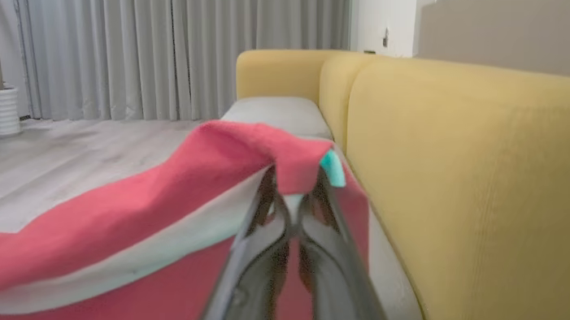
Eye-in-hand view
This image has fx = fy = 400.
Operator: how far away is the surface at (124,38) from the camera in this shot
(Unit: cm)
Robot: 353 cm
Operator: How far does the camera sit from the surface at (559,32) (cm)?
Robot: 81 cm
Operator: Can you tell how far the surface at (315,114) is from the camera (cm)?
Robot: 213 cm
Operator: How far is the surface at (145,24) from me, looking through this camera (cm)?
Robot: 350 cm
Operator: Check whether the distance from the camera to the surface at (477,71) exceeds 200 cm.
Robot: No
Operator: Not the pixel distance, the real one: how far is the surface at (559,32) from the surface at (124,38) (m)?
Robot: 3.46 m
